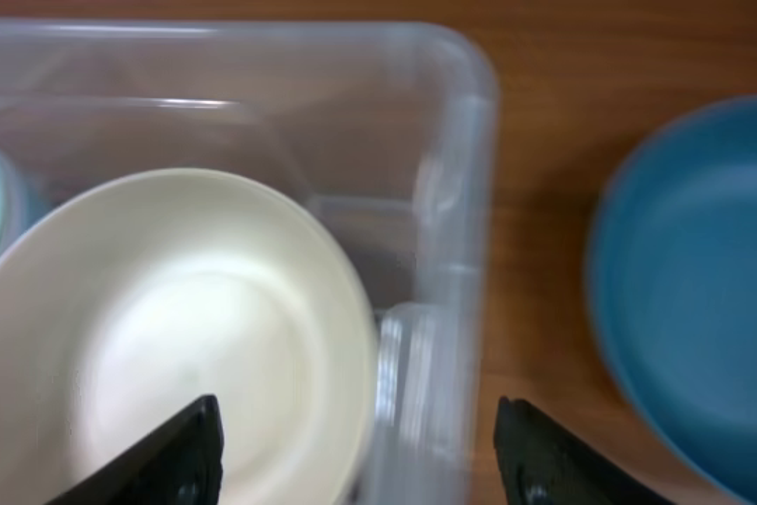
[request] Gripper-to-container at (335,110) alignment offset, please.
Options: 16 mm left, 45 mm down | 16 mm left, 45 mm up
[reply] 16 mm left, 45 mm up
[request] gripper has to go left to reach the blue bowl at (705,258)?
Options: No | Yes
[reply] No
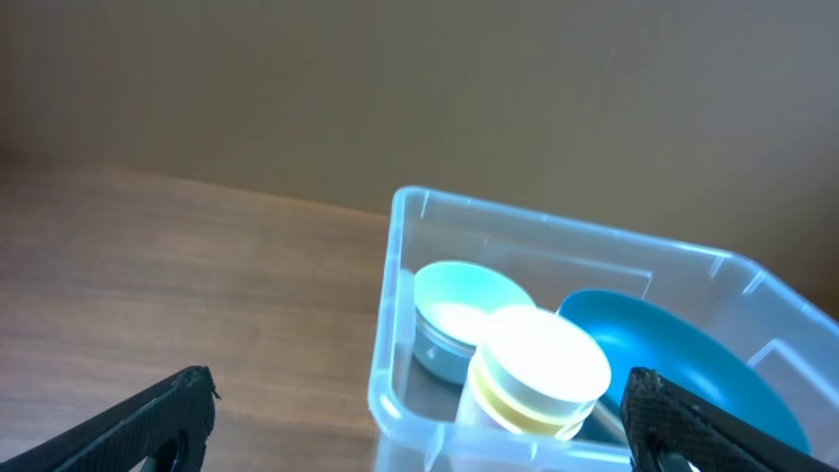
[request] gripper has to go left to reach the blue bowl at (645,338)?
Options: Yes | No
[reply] No
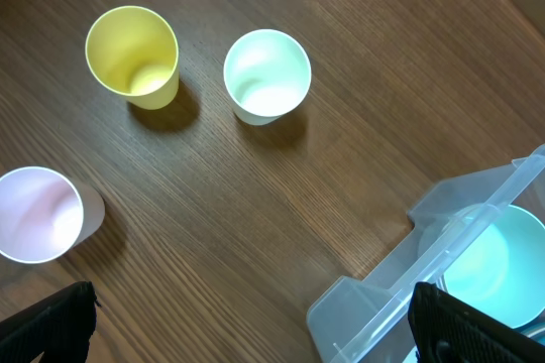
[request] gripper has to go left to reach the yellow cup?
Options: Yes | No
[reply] Yes
